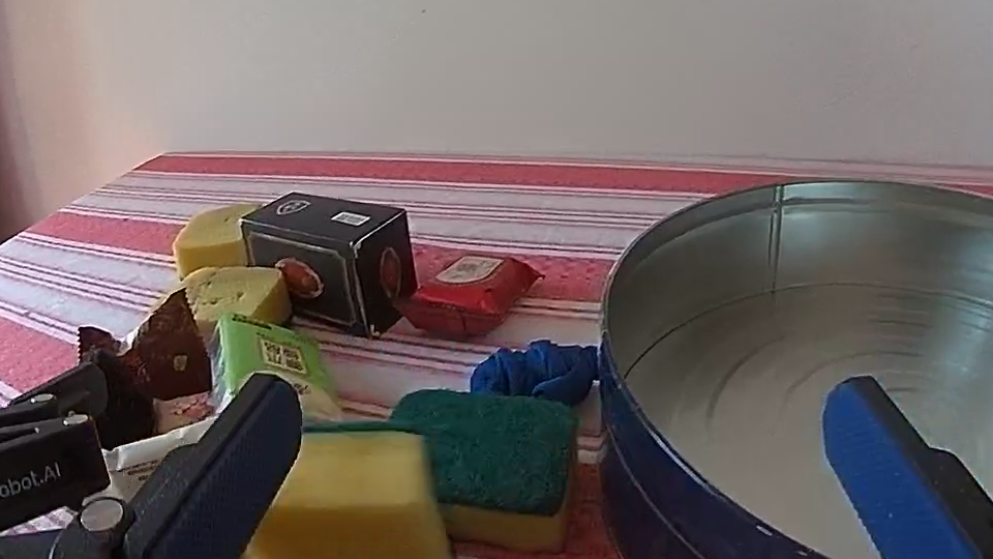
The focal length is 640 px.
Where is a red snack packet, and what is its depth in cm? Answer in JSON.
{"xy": [470, 297], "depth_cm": 30.0}
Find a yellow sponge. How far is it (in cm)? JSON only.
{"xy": [349, 545], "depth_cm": 13.9}
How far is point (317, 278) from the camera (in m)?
0.311
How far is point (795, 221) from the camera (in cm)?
32.1
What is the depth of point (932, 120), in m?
0.516
